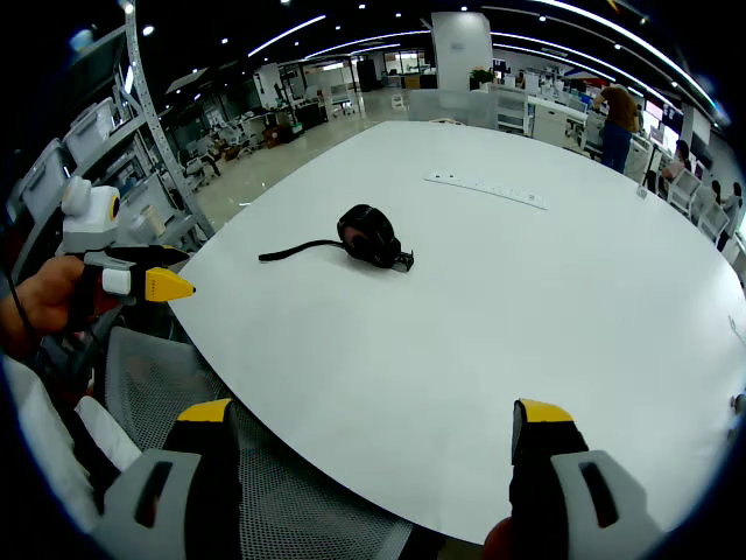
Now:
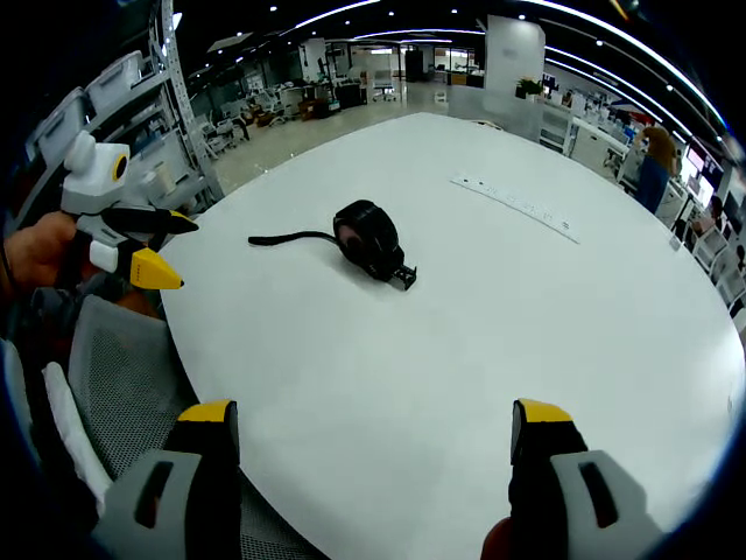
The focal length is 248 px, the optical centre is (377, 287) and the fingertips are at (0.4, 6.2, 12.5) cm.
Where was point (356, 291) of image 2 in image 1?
[365, 281]
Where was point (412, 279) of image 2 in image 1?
[411, 261]
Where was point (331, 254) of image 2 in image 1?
[338, 256]
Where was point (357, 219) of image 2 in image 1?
[359, 220]
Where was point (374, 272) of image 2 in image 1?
[379, 261]
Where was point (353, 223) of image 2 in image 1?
[356, 223]
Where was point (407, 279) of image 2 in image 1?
[407, 262]
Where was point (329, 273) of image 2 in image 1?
[339, 271]
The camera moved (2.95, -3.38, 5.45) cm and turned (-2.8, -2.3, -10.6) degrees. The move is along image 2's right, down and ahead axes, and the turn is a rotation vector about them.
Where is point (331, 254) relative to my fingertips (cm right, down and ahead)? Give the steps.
Same point in image 1: (338, 256)
Lens distortion: small
With the camera's turn undone = (338, 256) rotated by (2.8, 2.3, 10.6) degrees = (355, 238)
Parallax in x = 355 - 331 = 24 px
Pixels from centre = 355 - 377 = -22 px
Depth = (focal length * move right - pixels from centre * move ahead) / parallax = (248 * 2.95 - (-22) * 5.45) / 24 = (731.6 - (-119.9)) / 24 = 851.5 / 24 = 35.5 cm
Right of the camera = (x - centre x) * depth / focal length = (331 - 377) * 35.5 / 248 = -6.6 cm
Down from the camera = (y - centre y) * depth / focal length = (254 - 287) * 35.5 / 248 = -4.7 cm
Offset = (right, down, depth) - fingertips = (-6.6, -4.7, 35.5) - (0.4, 6.2, 12.5) = (-7.0, -10.9, 23.0) cm
Would closing now pinch that exact spot? no
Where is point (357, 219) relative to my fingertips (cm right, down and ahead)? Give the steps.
Same point in image 1: (359, 220)
Lens distortion: small
With the camera's turn undone = (359, 220) rotated by (2.8, 2.3, 10.6) degrees = (383, 206)
Parallax in x = 383 - 357 = 26 px
Pixels from centre = 383 - 377 = 6 px
Depth = (focal length * move right - pixels from centre * move ahead) / parallax = (248 * 2.95 - 6 * 5.45) / 26 = (731.6 - 32.7) / 26 = 698.9 / 26 = 26.9 cm
Right of the camera ~ -2.2 cm
Down from the camera ~ -7.6 cm
Offset = (right, down, depth) - fingertips = (-2.2, -7.6, 26.9) - (0.4, 6.2, 12.5) = (-2.6, -13.8, 14.4) cm
Would closing now pinch that exact spot? no
